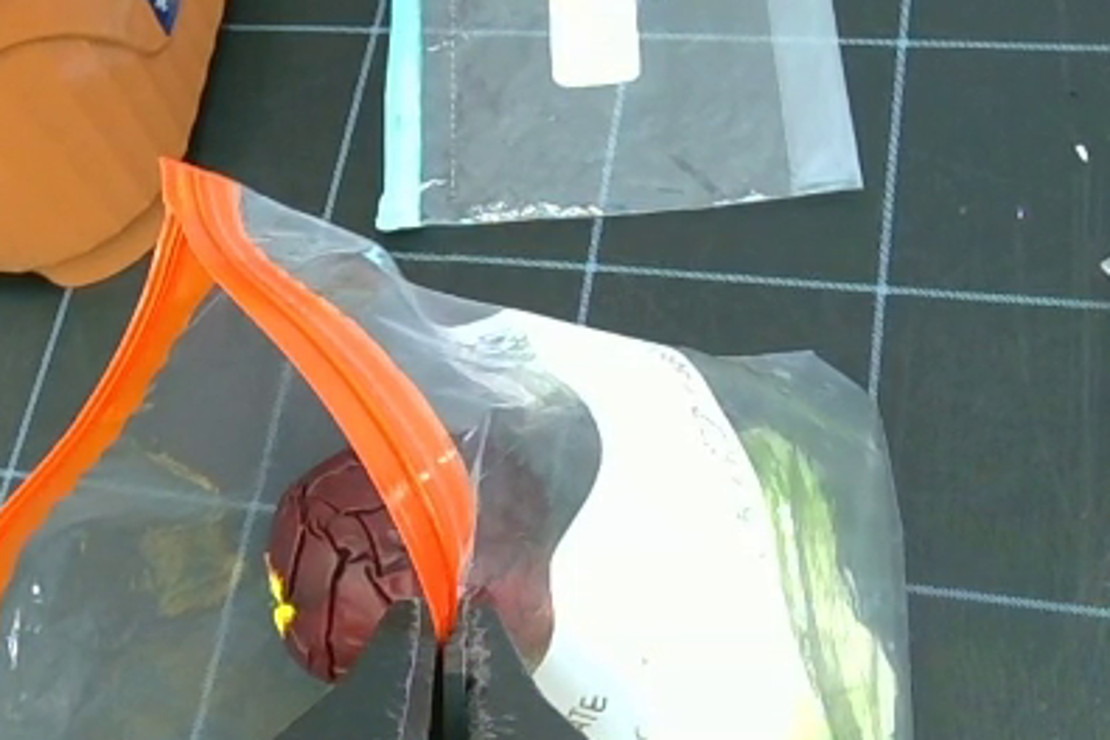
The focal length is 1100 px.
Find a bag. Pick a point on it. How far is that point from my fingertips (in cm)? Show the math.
Where the fingertips would meet: pixel (440, 639), depth ≈ 14.9 cm
Bag: pixel (615, 23), depth ≈ 44.3 cm
Ahead = object depth − fingertip depth = 44.3 − 14.9 = 29.4 cm
Right of the fingertips ≈ 6.5 cm
Down from the fingertips ≈ -21.4 cm
Distance = √(ahead² + right² + down²) = √(29.4² + 6.5² + (-21.4)²) = 36.9 cm
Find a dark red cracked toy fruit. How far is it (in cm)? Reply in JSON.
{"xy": [334, 556], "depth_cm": 23.6}
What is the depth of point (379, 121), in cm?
45.0
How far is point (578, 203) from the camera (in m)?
0.419
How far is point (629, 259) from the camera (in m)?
0.409
